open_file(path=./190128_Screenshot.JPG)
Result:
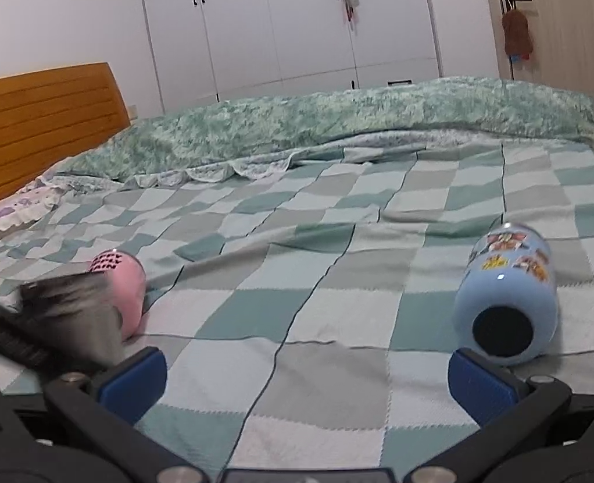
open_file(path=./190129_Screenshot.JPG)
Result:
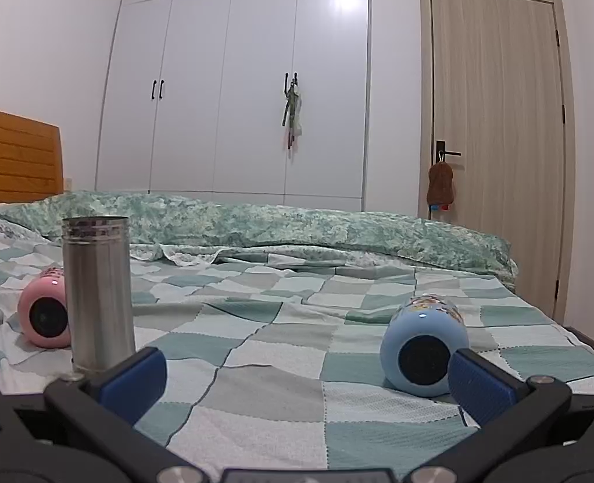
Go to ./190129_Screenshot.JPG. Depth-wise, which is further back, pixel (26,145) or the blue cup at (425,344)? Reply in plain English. The farther one is pixel (26,145).
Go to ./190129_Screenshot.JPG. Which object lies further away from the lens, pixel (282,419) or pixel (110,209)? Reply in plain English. Pixel (110,209) is further.
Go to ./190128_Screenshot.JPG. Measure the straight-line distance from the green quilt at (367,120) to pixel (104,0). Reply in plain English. I get 204.4 centimetres.
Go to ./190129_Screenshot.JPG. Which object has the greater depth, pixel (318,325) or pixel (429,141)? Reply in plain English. Pixel (429,141) is further.
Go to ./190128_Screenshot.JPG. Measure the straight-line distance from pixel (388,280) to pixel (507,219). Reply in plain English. Best guess: 18.3 centimetres.
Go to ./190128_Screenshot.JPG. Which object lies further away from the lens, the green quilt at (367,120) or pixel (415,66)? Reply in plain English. Pixel (415,66), I'd say.
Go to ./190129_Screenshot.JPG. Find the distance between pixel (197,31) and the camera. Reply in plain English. Roughly 246.3 centimetres.
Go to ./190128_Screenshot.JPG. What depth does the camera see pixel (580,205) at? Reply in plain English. Maybe 47.2 centimetres.
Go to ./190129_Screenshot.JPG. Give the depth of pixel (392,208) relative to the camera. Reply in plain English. Looks like 229.4 centimetres.
